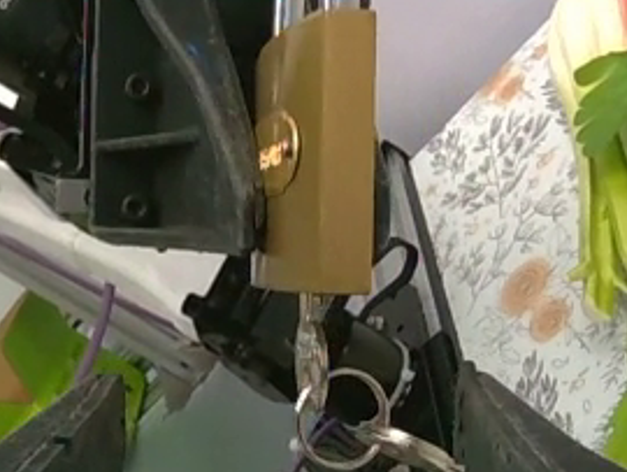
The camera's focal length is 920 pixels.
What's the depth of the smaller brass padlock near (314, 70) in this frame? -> 5.7 in
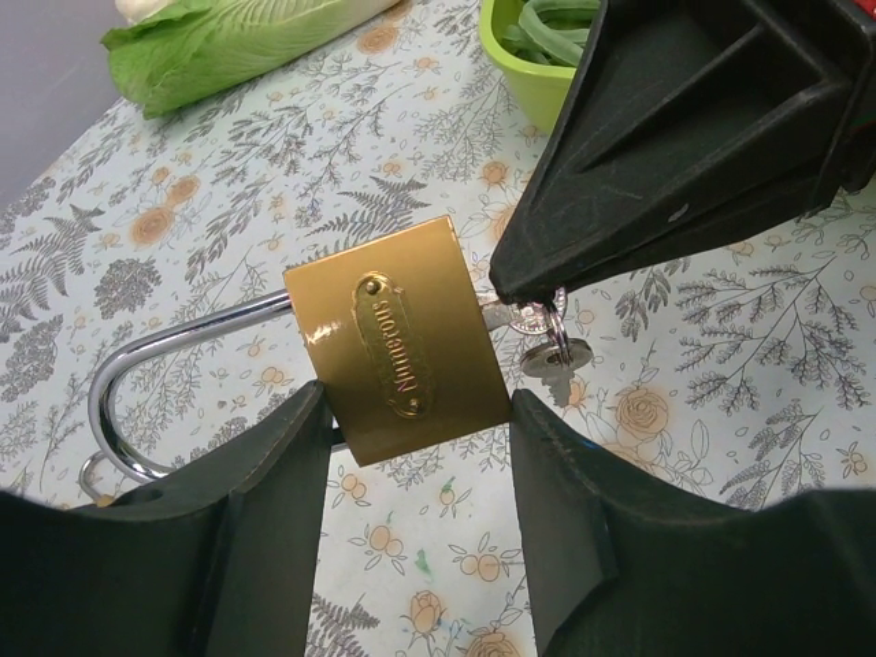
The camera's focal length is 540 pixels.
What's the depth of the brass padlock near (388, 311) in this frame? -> 5.2 in
